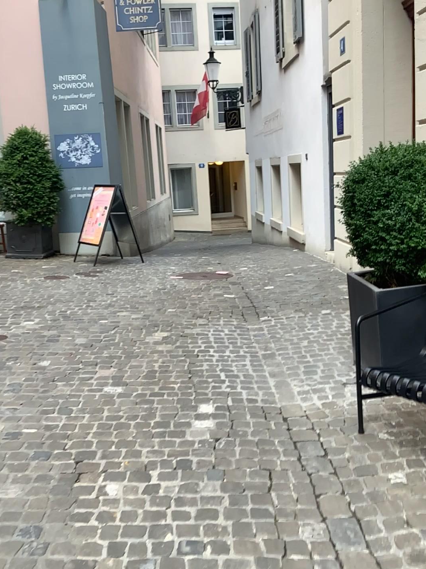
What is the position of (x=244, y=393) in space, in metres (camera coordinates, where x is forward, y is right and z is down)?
(3.82, 0.19, 0.65)

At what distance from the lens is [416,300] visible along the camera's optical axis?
3.60m

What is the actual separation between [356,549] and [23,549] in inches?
48.0

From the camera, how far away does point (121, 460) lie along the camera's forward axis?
303cm

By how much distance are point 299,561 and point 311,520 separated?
0.27 metres

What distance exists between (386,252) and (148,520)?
77.5 inches

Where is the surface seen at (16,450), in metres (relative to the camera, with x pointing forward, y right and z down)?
(3.11, -0.94, 0.80)

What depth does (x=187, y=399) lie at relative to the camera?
374 centimetres

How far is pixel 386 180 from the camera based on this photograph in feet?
11.5

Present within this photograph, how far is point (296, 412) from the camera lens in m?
3.56

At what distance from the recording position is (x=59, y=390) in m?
3.85

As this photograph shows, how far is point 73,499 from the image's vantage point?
8.86ft

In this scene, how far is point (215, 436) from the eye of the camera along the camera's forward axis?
3284 mm

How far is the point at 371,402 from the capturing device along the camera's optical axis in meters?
3.60

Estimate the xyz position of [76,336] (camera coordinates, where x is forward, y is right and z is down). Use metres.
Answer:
(4.91, -1.04, 0.40)

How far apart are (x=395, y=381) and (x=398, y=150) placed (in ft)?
4.28
